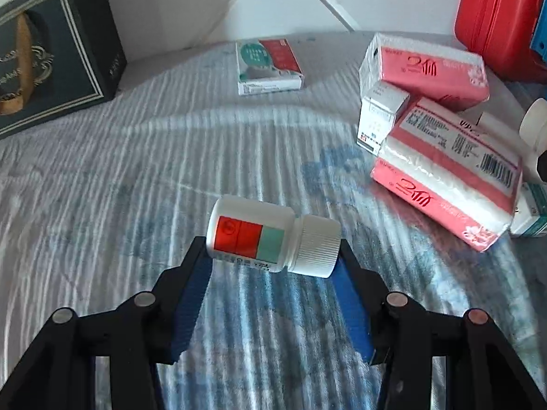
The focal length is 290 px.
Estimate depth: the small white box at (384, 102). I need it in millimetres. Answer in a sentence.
From the lens, the small white box at (384, 102) is about 200 mm away.

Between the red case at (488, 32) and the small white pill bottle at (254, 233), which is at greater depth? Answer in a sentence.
Comparing how far the red case at (488, 32) and the small white pill bottle at (254, 233) are from the camera, the farther is the red case.

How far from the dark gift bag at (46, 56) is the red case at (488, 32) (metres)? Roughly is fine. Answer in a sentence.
The red case at (488, 32) and the dark gift bag at (46, 56) sit about 0.60 m from each other.

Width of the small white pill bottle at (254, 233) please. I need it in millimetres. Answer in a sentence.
The breadth of the small white pill bottle at (254, 233) is about 25 mm.

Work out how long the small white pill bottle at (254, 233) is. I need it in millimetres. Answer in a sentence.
From one end to the other, the small white pill bottle at (254, 233) is roughly 49 mm.

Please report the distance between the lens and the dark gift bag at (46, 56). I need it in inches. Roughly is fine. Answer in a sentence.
The distance from the camera to the dark gift bag at (46, 56) is 10 in.

